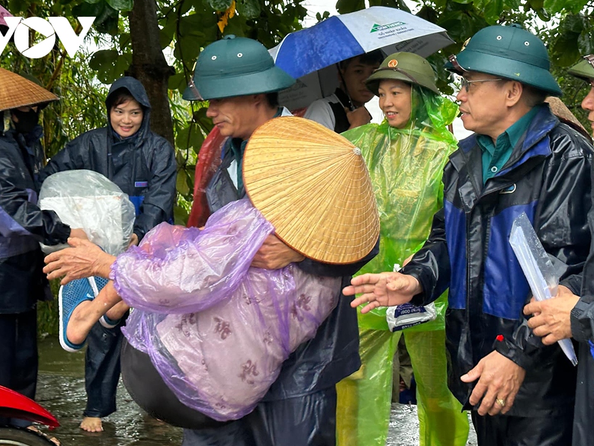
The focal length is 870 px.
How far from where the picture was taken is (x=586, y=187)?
2579 mm

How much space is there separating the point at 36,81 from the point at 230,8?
109 centimetres

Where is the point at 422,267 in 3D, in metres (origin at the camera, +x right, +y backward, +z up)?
(0.40, -2.78, -0.14)

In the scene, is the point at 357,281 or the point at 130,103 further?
the point at 130,103

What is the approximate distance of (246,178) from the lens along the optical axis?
7.63 ft

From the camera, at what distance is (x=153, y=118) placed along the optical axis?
201 inches

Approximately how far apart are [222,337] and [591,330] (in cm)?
97

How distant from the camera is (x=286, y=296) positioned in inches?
95.3

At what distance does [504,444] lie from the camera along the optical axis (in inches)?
108

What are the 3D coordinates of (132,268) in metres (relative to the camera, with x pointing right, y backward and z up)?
(-0.43, -2.30, -0.12)

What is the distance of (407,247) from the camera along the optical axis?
3636mm

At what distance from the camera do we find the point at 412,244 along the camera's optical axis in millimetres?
3627

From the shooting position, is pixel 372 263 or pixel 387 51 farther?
pixel 387 51

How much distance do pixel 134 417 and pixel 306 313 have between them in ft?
8.39

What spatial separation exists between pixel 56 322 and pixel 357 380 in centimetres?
379

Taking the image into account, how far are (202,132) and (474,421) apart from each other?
9.96 ft

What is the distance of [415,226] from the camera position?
3614 mm

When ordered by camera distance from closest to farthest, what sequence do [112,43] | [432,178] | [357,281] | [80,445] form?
[357,281] → [432,178] → [80,445] → [112,43]

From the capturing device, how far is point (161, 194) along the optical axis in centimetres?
425

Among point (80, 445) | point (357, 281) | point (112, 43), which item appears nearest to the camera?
point (357, 281)

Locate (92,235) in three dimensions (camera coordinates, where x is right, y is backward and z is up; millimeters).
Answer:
(-873, -3728, -53)

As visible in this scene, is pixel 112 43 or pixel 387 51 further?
pixel 112 43

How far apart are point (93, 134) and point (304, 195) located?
7.56ft
